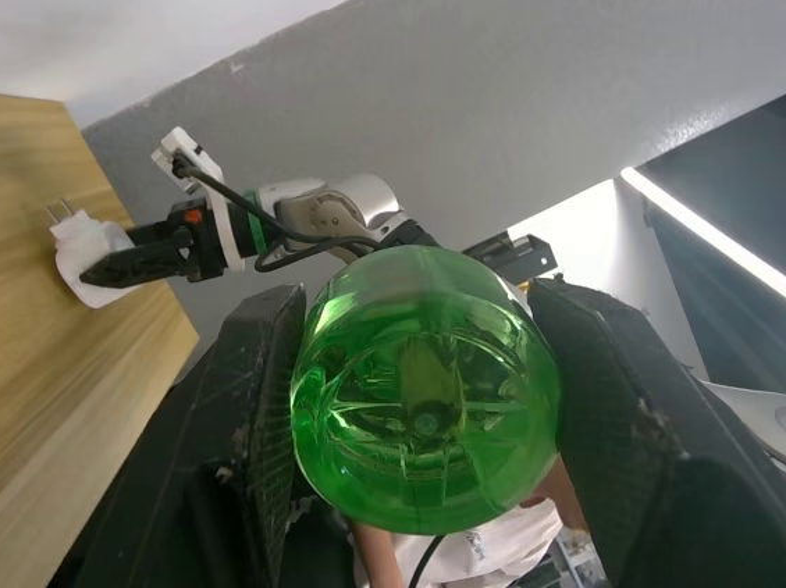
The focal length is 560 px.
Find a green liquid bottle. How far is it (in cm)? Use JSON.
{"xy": [424, 389], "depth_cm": 8.1}
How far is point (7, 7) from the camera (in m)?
0.336
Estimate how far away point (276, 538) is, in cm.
7.2
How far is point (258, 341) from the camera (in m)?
0.076
